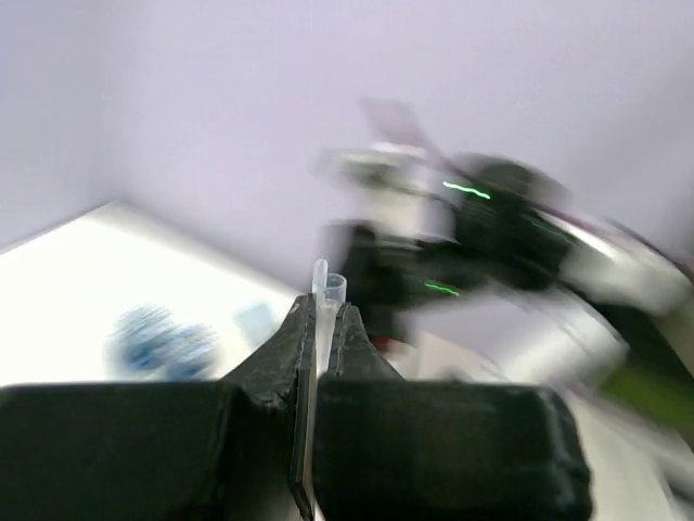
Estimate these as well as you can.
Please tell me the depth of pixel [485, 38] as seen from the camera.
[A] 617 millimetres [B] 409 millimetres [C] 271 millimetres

A

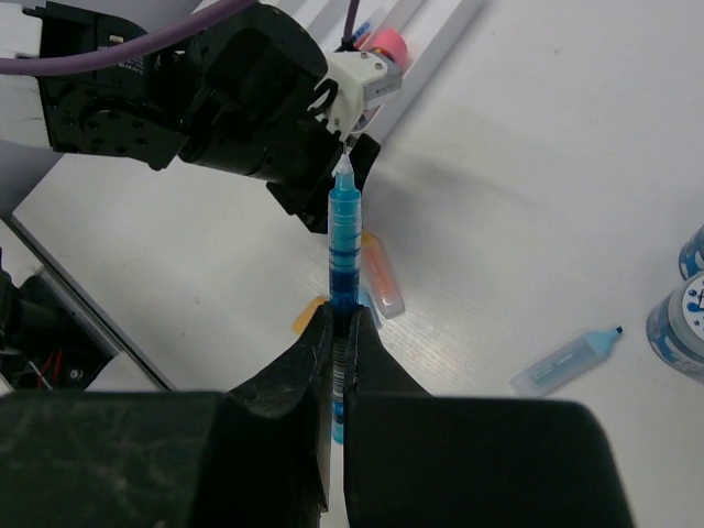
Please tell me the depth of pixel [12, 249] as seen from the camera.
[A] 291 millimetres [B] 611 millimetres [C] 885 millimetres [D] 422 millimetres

B

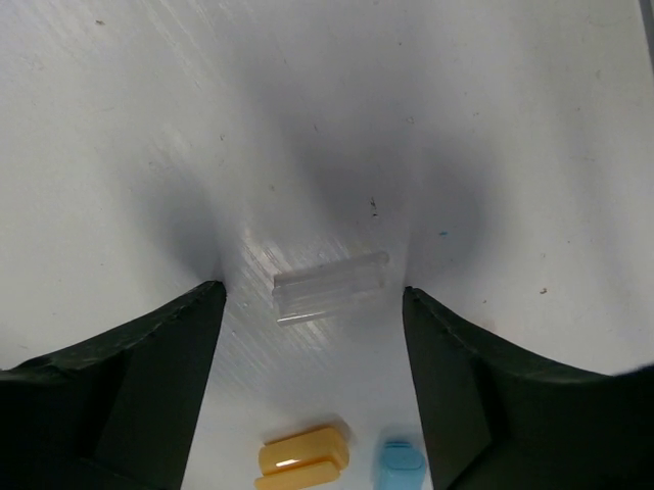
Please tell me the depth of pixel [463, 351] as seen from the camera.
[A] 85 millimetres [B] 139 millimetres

A

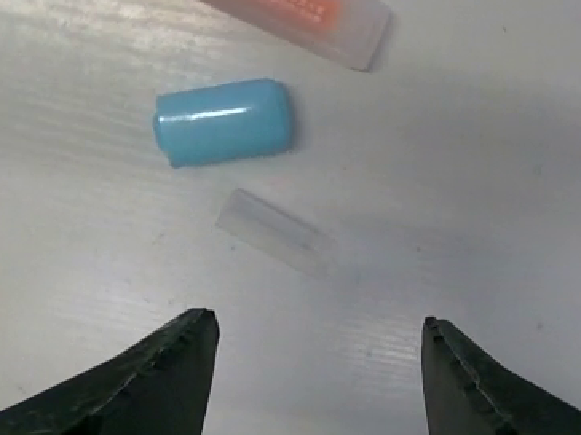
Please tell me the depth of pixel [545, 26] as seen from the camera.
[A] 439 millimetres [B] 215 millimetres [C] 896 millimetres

B

